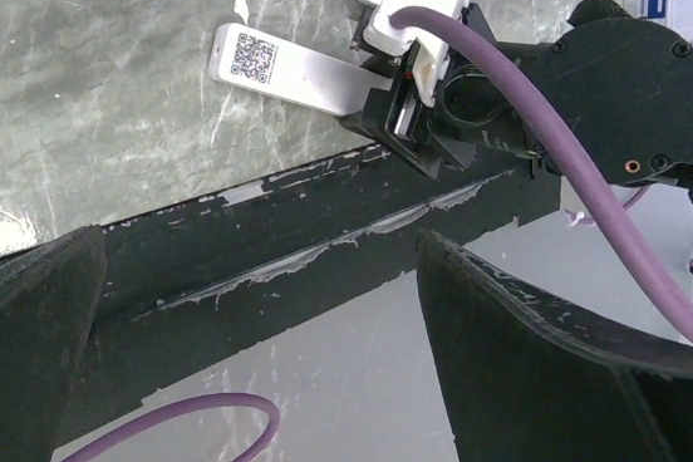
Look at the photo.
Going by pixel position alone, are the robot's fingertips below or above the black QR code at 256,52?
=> Below.
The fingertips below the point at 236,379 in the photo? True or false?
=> False.
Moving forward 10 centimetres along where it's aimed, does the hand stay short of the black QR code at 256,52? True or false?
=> True.
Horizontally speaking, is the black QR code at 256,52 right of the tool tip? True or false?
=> False.
